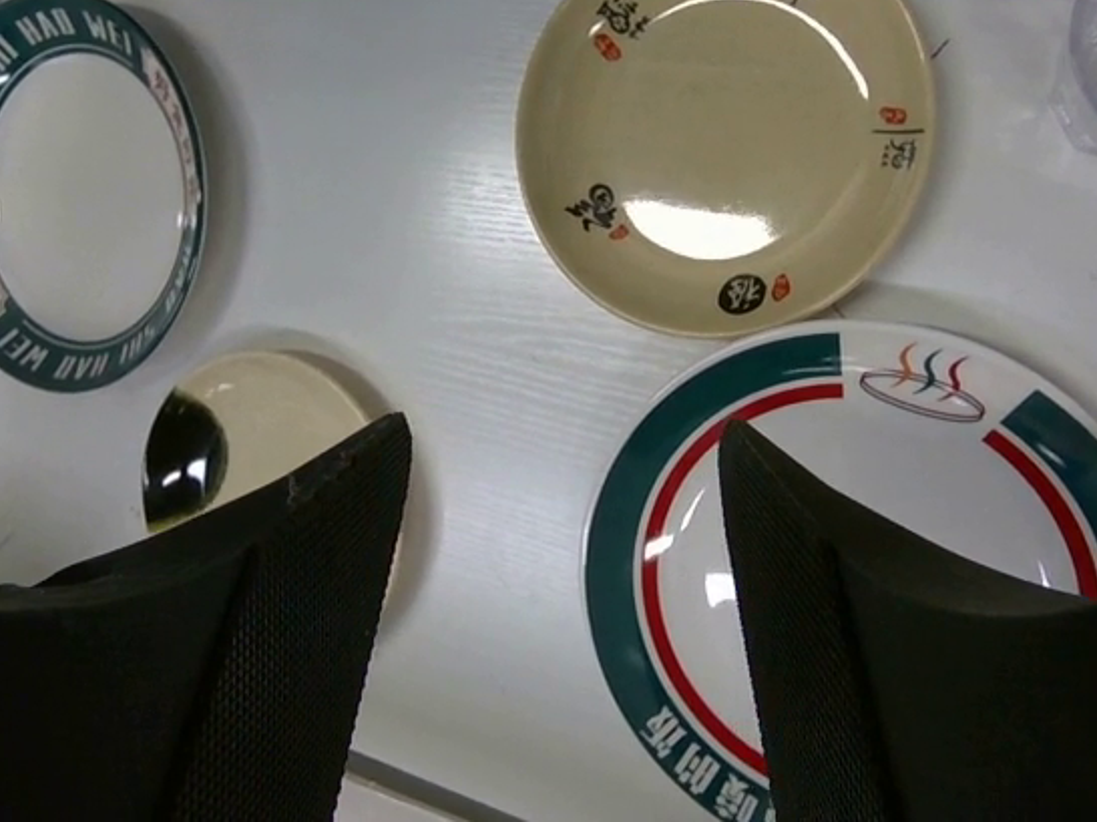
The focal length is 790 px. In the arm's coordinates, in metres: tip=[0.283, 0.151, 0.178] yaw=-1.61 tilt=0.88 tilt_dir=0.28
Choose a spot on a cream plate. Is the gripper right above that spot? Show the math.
Cream plate: at (724, 119)
Where the gripper would land: (724, 367)
Gap right in the picture ≈ -0.004 m
Gap up in the picture ≈ 0.091 m
Picture right, in the arm's axes = (cos(yaw), sin(yaw)) = (cos(-1.61), sin(-1.61)) = (-0.039, -0.999)
Picture up, in the arm's axes = (-sin(yaw), cos(yaw)) = (0.999, -0.039)
Move = gap right × picture right + gap up × picture up = -0.004 × (-0.039, -0.999) + 0.091 × (0.999, -0.039) = (0.091, 0.000) m
Goal = tip + move = (0.283, 0.151) + (0.091, 0.000) = (0.374, 0.151) m
Length of the move = √(0.091² + 0.000²) = 0.091 m
Lined up (within 0.02 m)? 0.091 ≥ 0.02, so no
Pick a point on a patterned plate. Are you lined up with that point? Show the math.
Patterned plate: at (67, 159)
Where the gripper would land: (724, 367)
Gap right in the picture ≈ -0.353 m
Gap up in the picture ≈ 0.097 m
Picture right, in the arm's axes = (cos(yaw), sin(yaw)) = (cos(-1.61), sin(-1.61)) = (-0.039, -0.999)
Picture up, in the arm's axes = (-sin(yaw), cos(yaw)) = (0.999, -0.039)
Move = gap right × picture right + gap up × picture up = -0.353 × (-0.039, -0.999) + 0.097 × (0.999, -0.039) = (0.111, 0.349) m
Goal = tip + move = (0.283, 0.151) + (0.111, 0.349) = (0.394, 0.500) m
Length of the move = √(0.111² + 0.349²) = 0.366 m
Lined up (within 0.02 m)? 0.366 ≥ 0.02, so no
